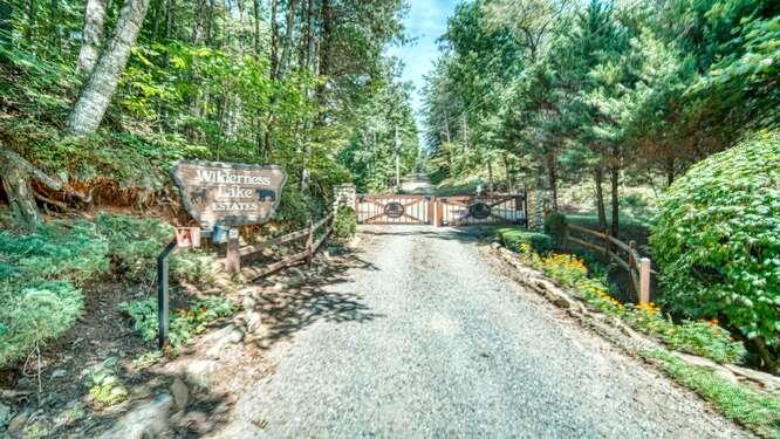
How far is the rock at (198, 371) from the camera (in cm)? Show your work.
Edges: (183, 371), (215, 371)
Real span ≈ 29.5 cm
Span in the image = 215 − 183 = 32 px
Focal length ≈ 310 px
Depth = focal length × real span ÷ span in the image = 310 × 29.5 ÷ 32 = 285.8 cm
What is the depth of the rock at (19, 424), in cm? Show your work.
Edges: (26, 410), (15, 438)
Real span ≈ 19.7 cm
Span in the image = √((26 − 15)² + (438 − 410)²) = 30 px
Depth = focal length × real span ÷ span in the image = 310 × 19.7 ÷ 30 = 203.6 cm
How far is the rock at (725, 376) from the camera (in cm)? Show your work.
Edges: (715, 369), (739, 381)
Real span ≈ 28.3 cm
Span in the image = √((739 − 715)² + (381 − 369)²) = 27 px
Depth = focal length × real span ÷ span in the image = 310 × 28.3 ÷ 27 = 324.9 cm
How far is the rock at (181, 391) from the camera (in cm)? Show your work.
Edges: (175, 377), (184, 409)
Real span ≈ 28.0 cm
Span in the image = √((184 − 175)² + (409 − 377)²) = 33 px
Depth = focal length × real span ÷ span in the image = 310 × 28.0 ÷ 33 = 263.0 cm
